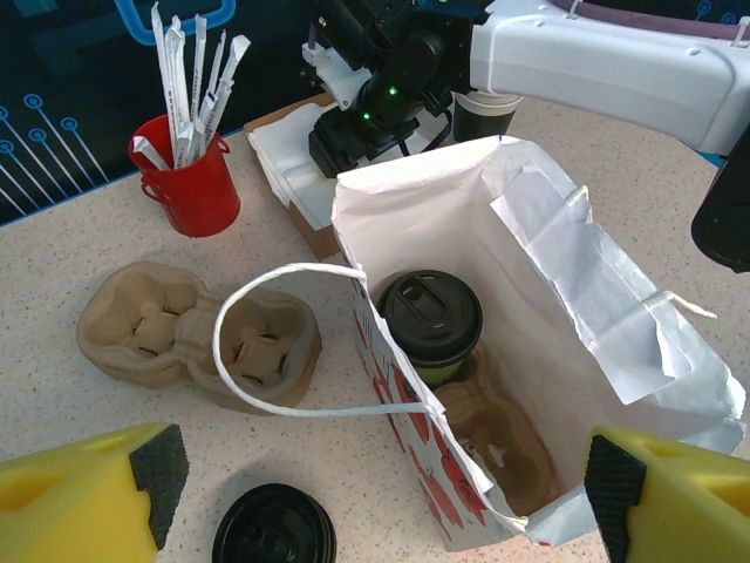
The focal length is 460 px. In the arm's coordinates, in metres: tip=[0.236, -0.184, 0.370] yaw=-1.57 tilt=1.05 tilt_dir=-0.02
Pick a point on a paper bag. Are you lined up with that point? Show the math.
Paper bag: at (609, 304)
Spot straight below the gripper: (366, 547)
Offset right in the image ≈ 0.130 m
Offset up in the image ≈ 0.106 m
Image right, in the arm's axes = (cos(yaw), sin(yaw)) = (cos(-1.57), sin(-1.57)) = (0.001, -1.000)
Image up, in the arm's axes = (-sin(yaw), cos(yaw)) = (1.000, 0.001)
Move = offset right · image right + offset up · image up = 0.130 · (0.001, -1.000) + 0.106 · (1.000, 0.001) = (0.106, -0.130) m
New position = tip + move = (0.236, -0.184) + (0.106, -0.130) = (0.342, -0.314) m
Distance to move = √(0.106² + (-0.130)²) = 0.168 m
Lined up (within 0.02 m)? 0.168 ≥ 0.02, so no
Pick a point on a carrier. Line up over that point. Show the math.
Carrier: at (516, 436)
Spot straight below the gripper: (366, 547)
Offset right in the image ≈ 0.131 m
Offset up in the image ≈ 0.086 m
Image right, in the arm's axes = (cos(yaw), sin(yaw)) = (cos(-1.57), sin(-1.57)) = (0.001, -1.000)
Image up, in the arm's axes = (-sin(yaw), cos(yaw)) = (1.000, 0.001)
Move = offset right · image right + offset up · image up = 0.131 · (0.001, -1.000) + 0.086 · (1.000, 0.001) = (0.086, -0.131) m
New position = tip + move = (0.236, -0.184) + (0.086, -0.131) = (0.322, -0.315) m
Distance to move = √(0.086² + (-0.131)²) = 0.157 m
Lined up before moving (within 0.02 m)? 0.157 ≥ 0.02, so no
